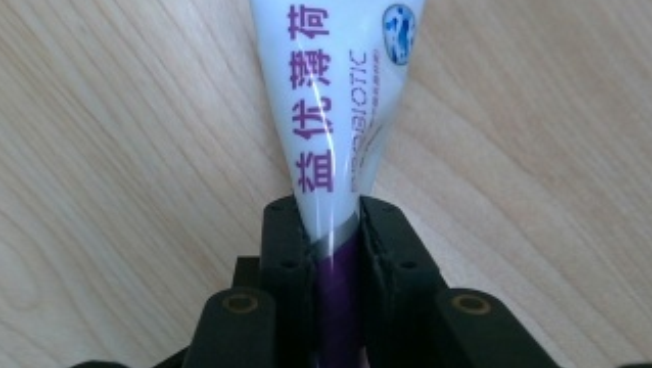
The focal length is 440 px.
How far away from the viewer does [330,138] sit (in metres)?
0.088

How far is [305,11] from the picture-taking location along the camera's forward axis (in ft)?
0.282

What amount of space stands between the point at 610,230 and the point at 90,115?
0.499 ft

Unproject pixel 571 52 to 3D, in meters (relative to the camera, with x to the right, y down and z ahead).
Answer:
(0.071, -0.038, 0.137)

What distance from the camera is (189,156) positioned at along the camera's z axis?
0.405ft

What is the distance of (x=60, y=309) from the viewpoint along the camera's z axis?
116mm

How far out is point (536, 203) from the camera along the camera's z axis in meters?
0.132

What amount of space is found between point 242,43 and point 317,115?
5.4 centimetres

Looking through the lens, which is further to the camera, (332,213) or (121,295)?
(121,295)

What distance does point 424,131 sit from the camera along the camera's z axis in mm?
131

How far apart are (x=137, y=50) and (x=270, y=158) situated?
0.049 meters

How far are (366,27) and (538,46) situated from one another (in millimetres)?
72

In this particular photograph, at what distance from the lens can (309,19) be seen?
8.6cm

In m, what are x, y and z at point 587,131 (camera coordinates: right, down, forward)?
(0.075, -0.015, 0.135)

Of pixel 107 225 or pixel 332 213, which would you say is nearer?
pixel 332 213

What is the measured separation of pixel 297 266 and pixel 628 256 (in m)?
0.108

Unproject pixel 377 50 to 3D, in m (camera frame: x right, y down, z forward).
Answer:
(0.010, -0.026, 0.090)

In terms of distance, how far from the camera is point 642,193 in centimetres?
13.5

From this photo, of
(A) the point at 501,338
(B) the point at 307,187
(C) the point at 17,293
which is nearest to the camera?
(A) the point at 501,338

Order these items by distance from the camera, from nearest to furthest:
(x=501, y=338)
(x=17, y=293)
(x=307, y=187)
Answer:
(x=501, y=338) → (x=307, y=187) → (x=17, y=293)

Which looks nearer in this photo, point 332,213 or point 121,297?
point 332,213

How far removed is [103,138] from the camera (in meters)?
0.122

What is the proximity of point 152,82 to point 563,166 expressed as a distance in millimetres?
120
